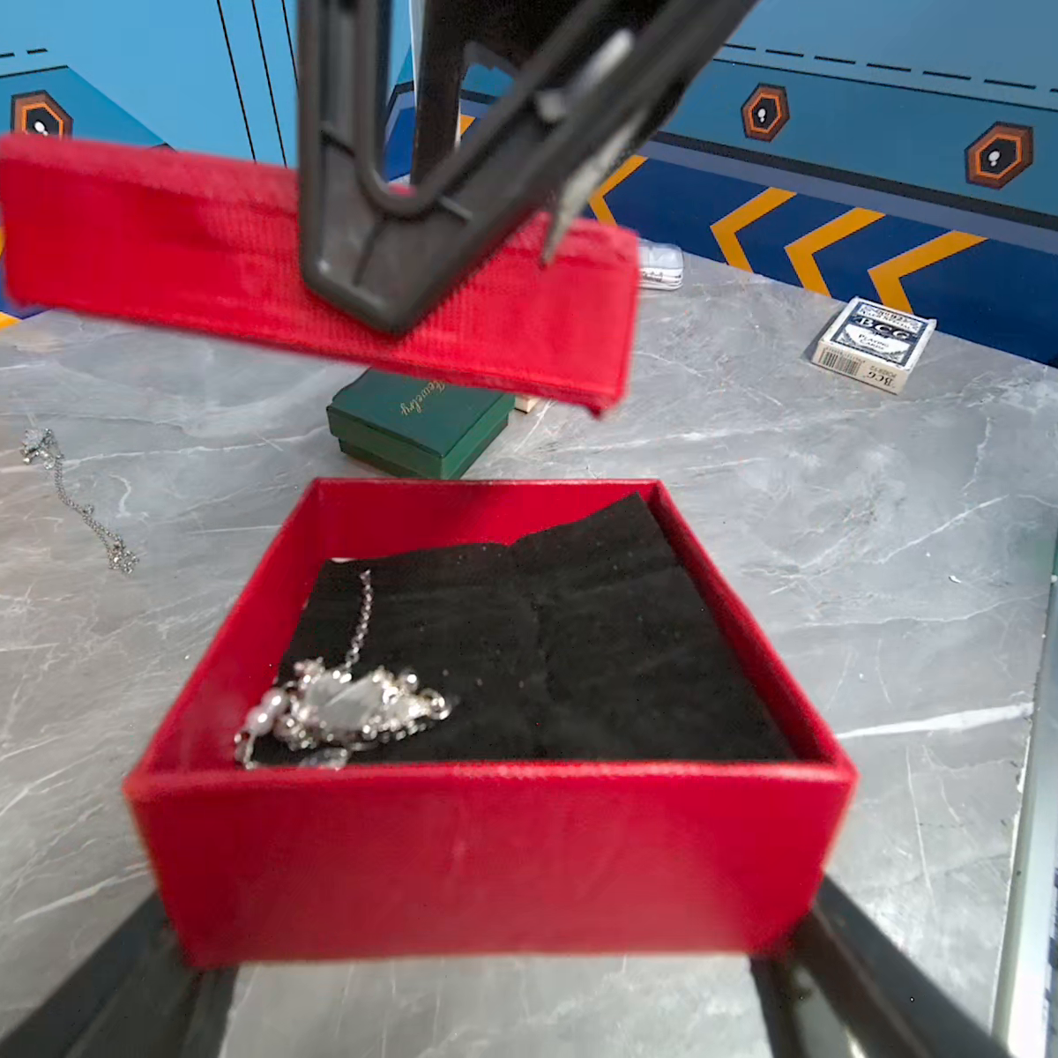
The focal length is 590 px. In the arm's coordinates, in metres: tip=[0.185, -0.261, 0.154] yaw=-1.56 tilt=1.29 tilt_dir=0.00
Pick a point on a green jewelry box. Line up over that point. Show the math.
Green jewelry box: pixel (419, 446)
Going straight down, the gripper lands at: (480, 1026)
Offset right in the image ≈ -0.040 m
Offset up in the image ≈ 0.238 m
Image right, in the arm's axes = (cos(yaw), sin(yaw)) = (cos(-1.56), sin(-1.56)) = (0.011, -1.000)
Image up, in the arm's axes = (-sin(yaw), cos(yaw)) = (1.000, 0.011)
Move = offset right × image right + offset up × image up = -0.040 × (0.011, -1.000) + 0.238 × (1.000, 0.011) = (0.238, 0.043) m
New position = tip + move = (0.185, -0.261) + (0.238, 0.043) = (0.423, -0.218) m
Distance to move = √(0.238² + 0.043²) = 0.242 m
Lined up to begin with (within 0.02 m)? 0.242 ≥ 0.02, so no
